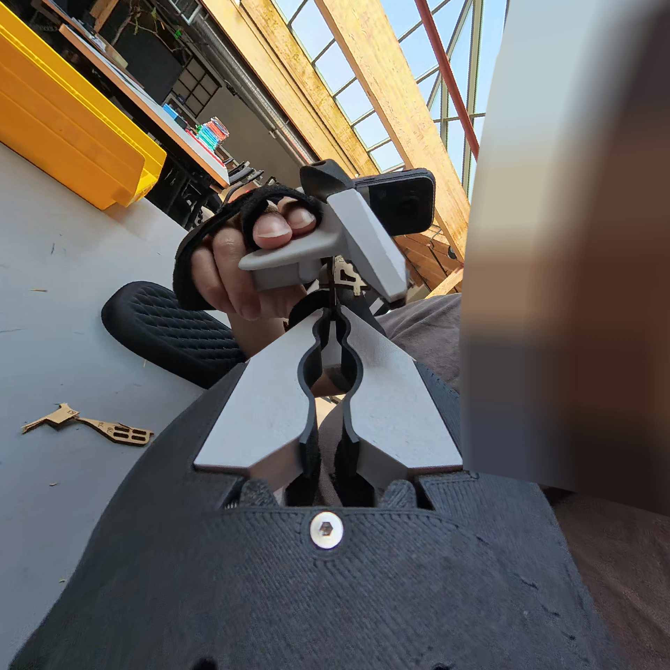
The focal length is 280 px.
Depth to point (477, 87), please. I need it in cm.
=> Estimated at 486.0 centimetres.
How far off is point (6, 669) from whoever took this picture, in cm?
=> Maybe 10.0 centimetres.
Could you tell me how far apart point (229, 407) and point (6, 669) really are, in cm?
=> I get 13.4 centimetres.
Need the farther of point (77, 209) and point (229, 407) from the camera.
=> Point (77, 209) is the farther one.
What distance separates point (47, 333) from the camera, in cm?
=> It's roughly 20.5 centimetres from the lens.
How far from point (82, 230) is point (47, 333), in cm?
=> 19.6 centimetres
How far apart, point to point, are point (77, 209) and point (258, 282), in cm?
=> They're about 34.5 centimetres apart.
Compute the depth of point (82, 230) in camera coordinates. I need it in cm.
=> Depth: 33.1 centimetres.
